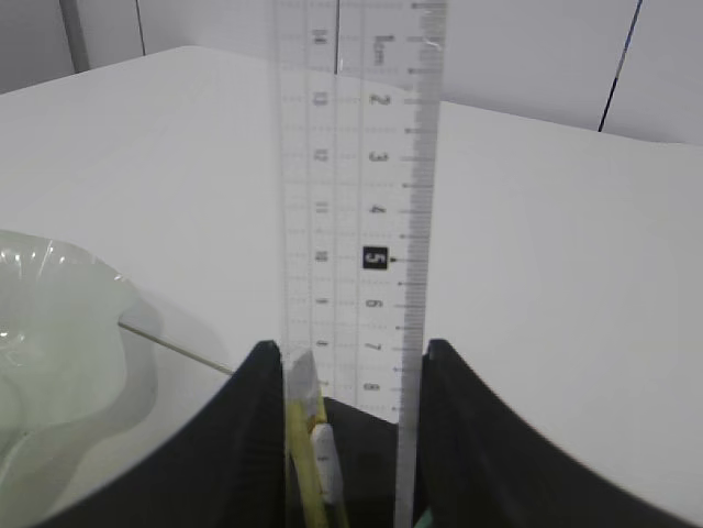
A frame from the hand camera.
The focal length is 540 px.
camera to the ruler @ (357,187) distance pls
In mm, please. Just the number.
103

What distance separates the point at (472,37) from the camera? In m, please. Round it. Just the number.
0.73

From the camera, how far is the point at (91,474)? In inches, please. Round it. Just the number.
10

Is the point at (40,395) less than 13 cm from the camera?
nope

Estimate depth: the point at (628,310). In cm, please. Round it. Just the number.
39

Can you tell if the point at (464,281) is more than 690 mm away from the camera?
nope

